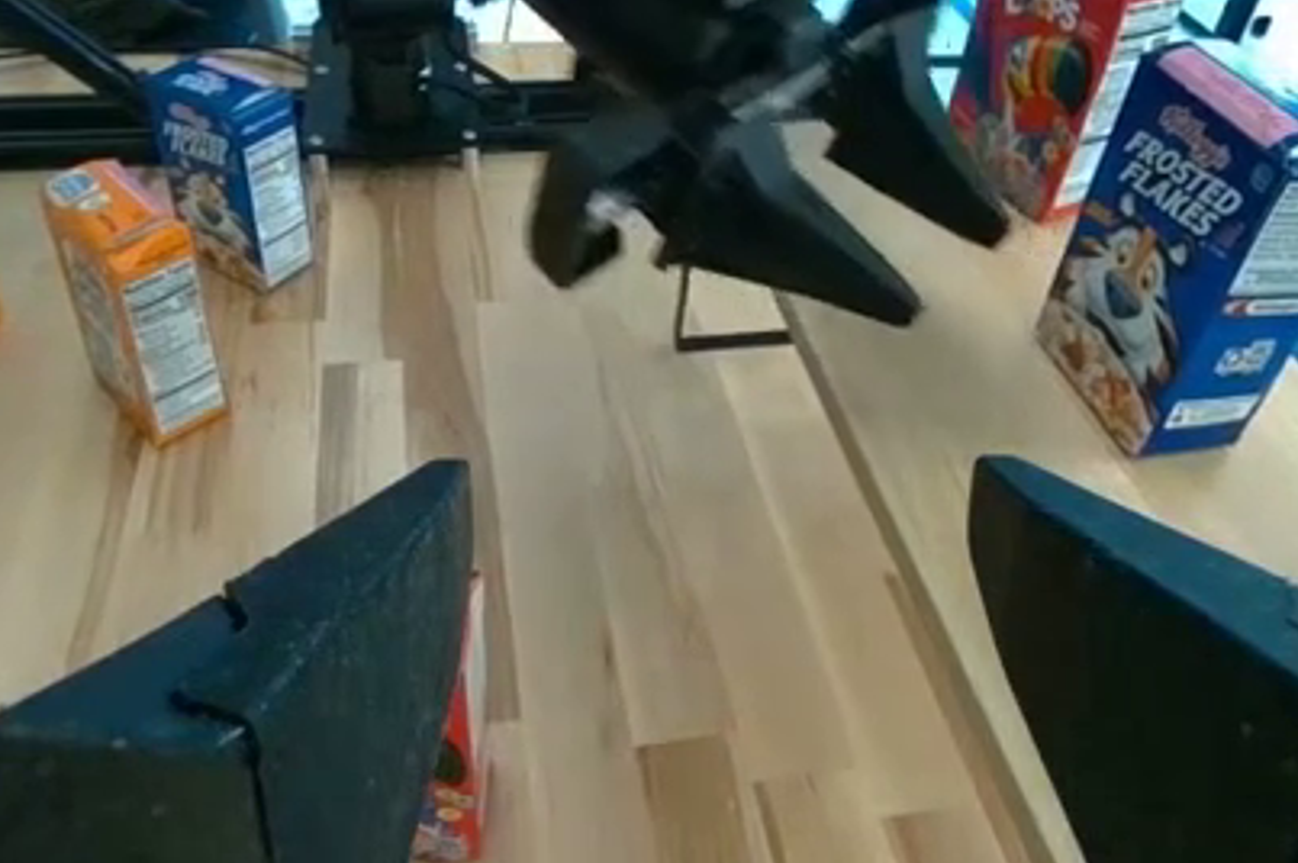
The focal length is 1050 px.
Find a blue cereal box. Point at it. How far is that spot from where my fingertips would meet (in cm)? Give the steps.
Where the fingertips would meet: pixel (737, 496), depth ≈ 10.9 cm
Blue cereal box: pixel (1241, 175), depth ≈ 30.5 cm
Forward = object depth - fingertip depth = 30.5 - 10.9 = 19.6 cm
Right of the fingertips ≈ 16.8 cm
Down from the fingertips ≈ -6.1 cm
Distance = √(forward² + right² + down²) = √(19.6² + 16.8² + (-6.1)²) = 26.5 cm
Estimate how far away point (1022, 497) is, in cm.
9.2
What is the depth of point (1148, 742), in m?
0.07
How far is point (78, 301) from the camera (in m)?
0.52
